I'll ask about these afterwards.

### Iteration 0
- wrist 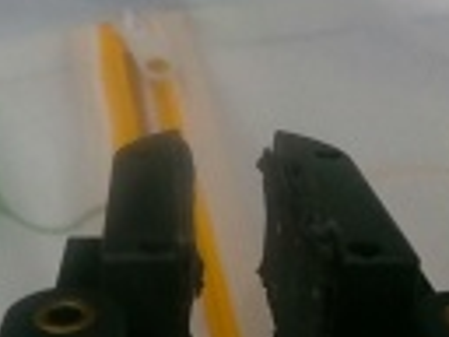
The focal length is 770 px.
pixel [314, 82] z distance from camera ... 19.1 centimetres.

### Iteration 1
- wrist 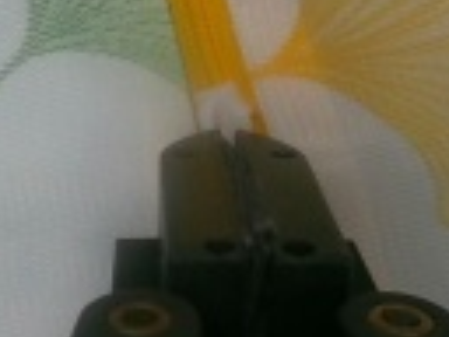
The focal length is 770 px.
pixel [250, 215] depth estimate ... 8.6 centimetres.

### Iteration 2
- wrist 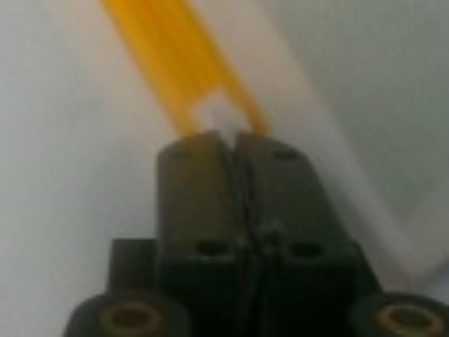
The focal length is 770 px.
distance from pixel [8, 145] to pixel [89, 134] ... 1.8 centimetres.
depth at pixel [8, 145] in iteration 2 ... 13.5 centimetres.
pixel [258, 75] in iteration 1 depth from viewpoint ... 11.3 centimetres.
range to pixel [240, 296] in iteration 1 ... 7.9 centimetres.
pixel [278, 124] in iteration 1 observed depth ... 11.4 centimetres.
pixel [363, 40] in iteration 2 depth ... 13.4 centimetres.
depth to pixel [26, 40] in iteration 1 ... 12.4 centimetres.
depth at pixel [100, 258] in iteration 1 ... 11.9 centimetres.
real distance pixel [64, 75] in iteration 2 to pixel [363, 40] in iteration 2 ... 5.2 centimetres.
